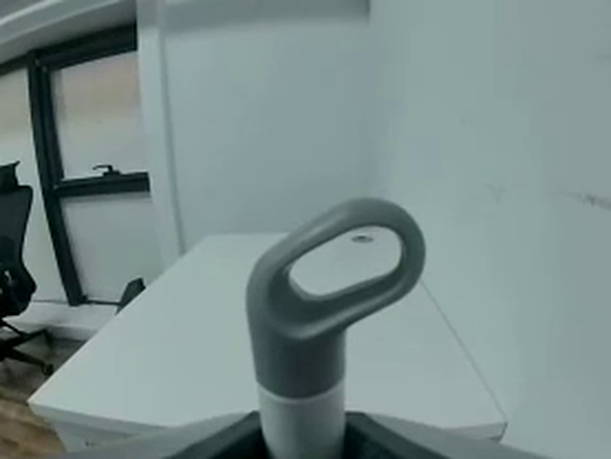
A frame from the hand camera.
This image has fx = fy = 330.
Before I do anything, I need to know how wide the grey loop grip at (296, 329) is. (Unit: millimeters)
~27 millimetres.
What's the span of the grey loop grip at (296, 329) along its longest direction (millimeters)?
~54 millimetres.
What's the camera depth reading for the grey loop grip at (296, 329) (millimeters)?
~75 millimetres.
